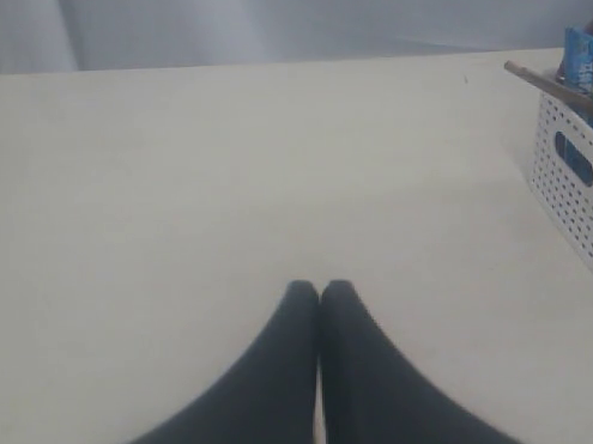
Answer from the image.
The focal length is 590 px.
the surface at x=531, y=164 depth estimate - 45 cm
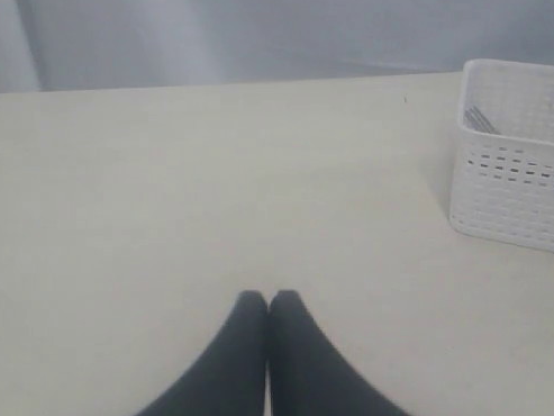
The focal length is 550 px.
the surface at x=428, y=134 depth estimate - 56 cm
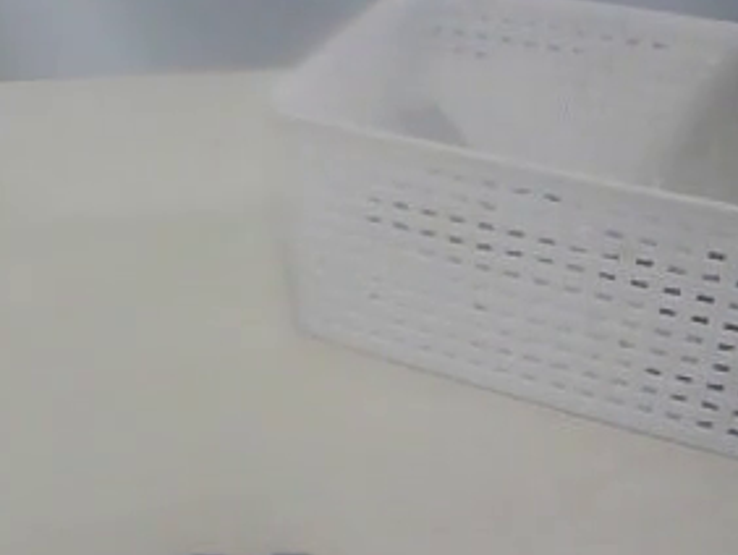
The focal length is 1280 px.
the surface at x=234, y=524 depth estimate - 38 cm
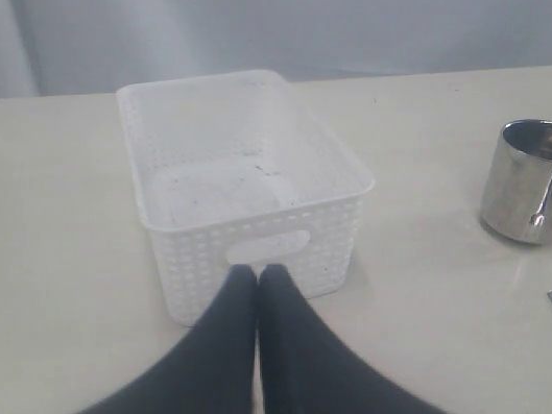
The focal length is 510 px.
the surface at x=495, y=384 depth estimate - 32 cm
